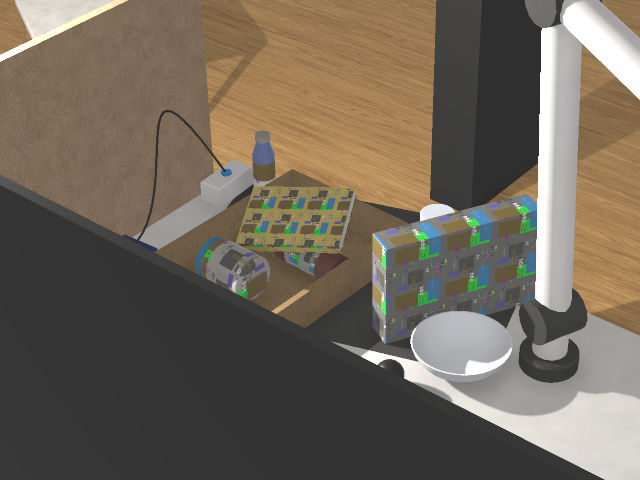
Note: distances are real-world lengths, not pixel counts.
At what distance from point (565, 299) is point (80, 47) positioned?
1024 mm

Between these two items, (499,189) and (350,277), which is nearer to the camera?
(350,277)

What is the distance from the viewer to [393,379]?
1793 mm

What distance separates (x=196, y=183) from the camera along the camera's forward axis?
3050 millimetres

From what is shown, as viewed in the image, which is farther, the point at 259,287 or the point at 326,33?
the point at 326,33

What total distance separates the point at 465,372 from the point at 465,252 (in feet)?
0.684

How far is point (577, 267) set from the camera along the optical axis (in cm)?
401.2

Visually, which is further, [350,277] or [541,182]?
[350,277]

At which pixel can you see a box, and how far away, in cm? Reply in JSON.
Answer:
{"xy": [454, 265], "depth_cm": 243.6}

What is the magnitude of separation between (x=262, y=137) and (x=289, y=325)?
95.4 cm

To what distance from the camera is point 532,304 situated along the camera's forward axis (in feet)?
7.623

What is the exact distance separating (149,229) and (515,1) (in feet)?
5.342

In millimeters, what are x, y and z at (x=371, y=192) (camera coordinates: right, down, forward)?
(161, -148, 4355)

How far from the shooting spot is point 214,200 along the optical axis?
2.839 metres

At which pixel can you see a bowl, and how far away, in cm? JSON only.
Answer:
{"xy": [461, 345], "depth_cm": 245.9}

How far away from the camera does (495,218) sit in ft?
7.958

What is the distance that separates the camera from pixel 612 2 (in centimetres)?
542.8

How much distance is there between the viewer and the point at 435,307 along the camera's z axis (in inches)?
97.36

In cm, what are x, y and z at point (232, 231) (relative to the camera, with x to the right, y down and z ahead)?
(-17.1, -1.7, 272.5)
